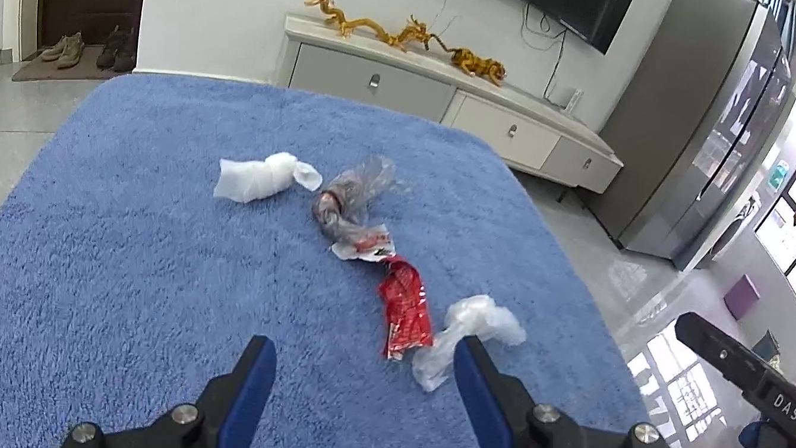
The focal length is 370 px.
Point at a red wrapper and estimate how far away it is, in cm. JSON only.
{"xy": [401, 292], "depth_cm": 24.3}
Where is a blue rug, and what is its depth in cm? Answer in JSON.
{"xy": [114, 286], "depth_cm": 19.3}
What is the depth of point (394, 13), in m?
1.229
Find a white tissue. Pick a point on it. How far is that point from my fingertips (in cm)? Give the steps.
Where the fingertips would meet: at (363, 341), depth ~ 13.1 cm
White tissue: at (243, 182), depth ~ 26.8 cm
Ahead = object depth - fingertip depth = 26.8 - 13.1 = 13.7 cm
Right of the fingertips ~ -9.3 cm
Down from the fingertips ~ -8.5 cm
Straight-line distance = sqrt(ahead**2 + right**2 + down**2) = sqrt(13.7**2 + (-9.3)**2 + (-8.5)**2) = 18.6 cm
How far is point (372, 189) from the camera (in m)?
0.294
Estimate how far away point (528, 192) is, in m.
1.703
